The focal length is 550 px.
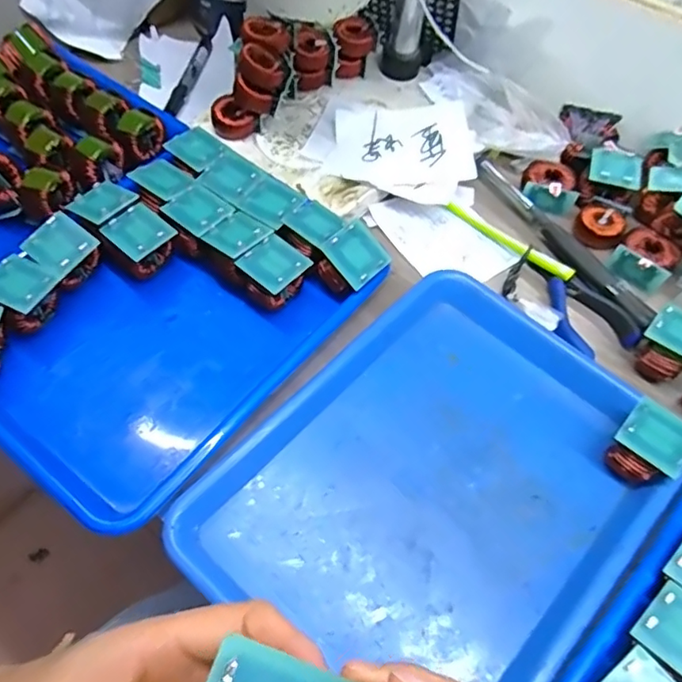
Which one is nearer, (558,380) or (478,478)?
(478,478)

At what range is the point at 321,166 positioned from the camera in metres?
0.56

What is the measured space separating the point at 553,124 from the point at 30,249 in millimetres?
505

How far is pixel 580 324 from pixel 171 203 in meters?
0.38

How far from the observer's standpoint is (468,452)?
1.400 ft

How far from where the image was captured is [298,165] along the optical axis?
0.56 metres

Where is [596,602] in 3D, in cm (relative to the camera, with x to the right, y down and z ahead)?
(16.1, 16.6, 33.6)

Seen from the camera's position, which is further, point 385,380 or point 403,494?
point 385,380

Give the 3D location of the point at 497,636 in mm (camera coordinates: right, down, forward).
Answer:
(102, 194, 344)

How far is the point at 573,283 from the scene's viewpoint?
520mm

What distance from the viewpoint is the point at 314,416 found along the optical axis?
41.9 cm

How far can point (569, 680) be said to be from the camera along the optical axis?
0.31m

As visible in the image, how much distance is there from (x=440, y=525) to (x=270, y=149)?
39.8 cm

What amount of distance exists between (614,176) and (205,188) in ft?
1.26

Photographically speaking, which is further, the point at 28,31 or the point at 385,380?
the point at 28,31

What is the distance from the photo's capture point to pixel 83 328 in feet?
1.49

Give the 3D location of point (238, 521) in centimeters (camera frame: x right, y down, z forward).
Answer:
(-7.4, 13.0, 37.5)

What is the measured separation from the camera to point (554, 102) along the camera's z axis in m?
0.64

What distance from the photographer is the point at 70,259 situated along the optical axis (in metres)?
0.44

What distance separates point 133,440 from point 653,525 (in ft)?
1.25

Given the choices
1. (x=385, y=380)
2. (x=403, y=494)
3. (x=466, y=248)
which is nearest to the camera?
(x=403, y=494)

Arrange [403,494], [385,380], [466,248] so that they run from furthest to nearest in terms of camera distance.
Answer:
[466,248] → [385,380] → [403,494]

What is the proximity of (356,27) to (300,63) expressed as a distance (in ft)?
0.25
